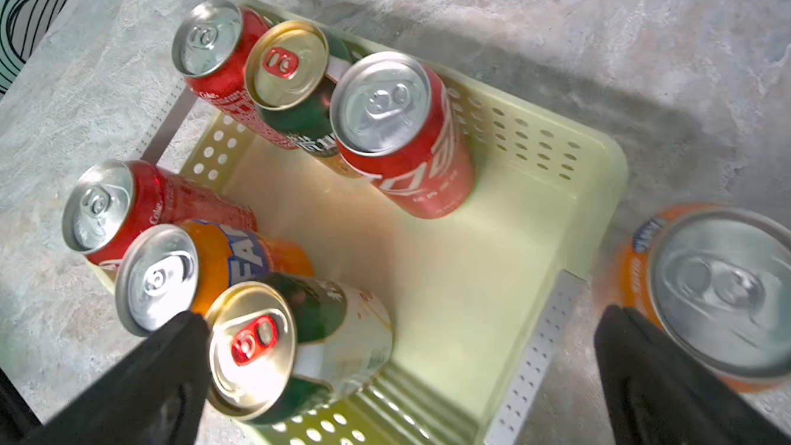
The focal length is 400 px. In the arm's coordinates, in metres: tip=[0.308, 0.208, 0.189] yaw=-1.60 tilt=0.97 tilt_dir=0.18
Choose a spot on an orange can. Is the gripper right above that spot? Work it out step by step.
Orange can: at (713, 270)
Spot straight below the gripper: (487, 389)
Offset right in the picture ≈ 0.094 m
Offset up in the picture ≈ 0.038 m
Picture right, in the arm's axes = (cos(yaw), sin(yaw)) = (cos(-1.60), sin(-1.60)) = (-0.029, -1.000)
Picture up, in the arm's axes = (-sin(yaw), cos(yaw)) = (1.000, -0.029)
Move = offset right × picture right + offset up × picture up = 0.094 × (-0.029, -1.000) + 0.038 × (1.000, -0.029) = (0.035, -0.095) m
Target = tip + move = (0.308, 0.208) + (0.035, -0.095) = (0.343, 0.113) m
Length of the move = √(0.035² + (-0.095)²) = 0.101 m
Lined up (within 0.02 m)? 0.101 ≥ 0.02, so no
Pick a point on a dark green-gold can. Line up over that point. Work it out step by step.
Dark green-gold can: at (299, 347)
Spot straight below the gripper: (487, 389)
Offset right in the picture ≈ -0.071 m
Offset up in the picture ≈ 0.016 m
Picture right, in the arm's axes = (cos(yaw), sin(yaw)) = (cos(-1.60), sin(-1.60)) = (-0.029, -1.000)
Picture up, in the arm's axes = (-sin(yaw), cos(yaw)) = (1.000, -0.029)
Move = offset right × picture right + offset up × picture up = -0.071 × (-0.029, -1.000) + 0.016 × (1.000, -0.029) = (0.018, 0.071) m
Target = tip + move = (0.308, 0.208) + (0.018, 0.071) = (0.326, 0.279) m
Length of the move = √(0.018² + 0.071²) = 0.073 m
Already lined up (within 0.02 m)? 0.073 ≥ 0.02, so no
